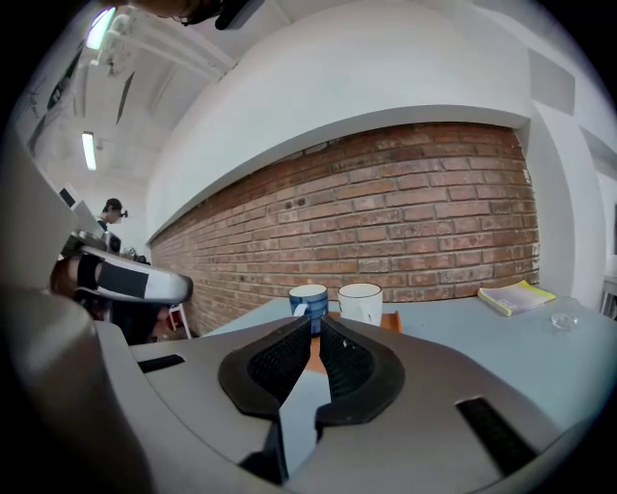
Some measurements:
how far away is the brick wall @ [415, 211] from the camera in this shot
44.1 cm.
the spot at pixel [195, 287] vs the spot at pixel [254, 296], which is further away
The spot at pixel [195, 287].
From where this photo was taken, how far away is the spot at pixel [261, 295]?
75.3 cm.
Any idea how far the spot at pixel [332, 169] is from the brick wall @ [415, 211]?
36.3 cm.
Say the depth of the spot at pixel [332, 169].
55.9 cm.
How much distance lies between the spot at pixel [308, 239] and the spot at pixel [320, 135], point to point?
42.2 cm.
distance camera the spot at pixel [320, 135]
47.7 cm.
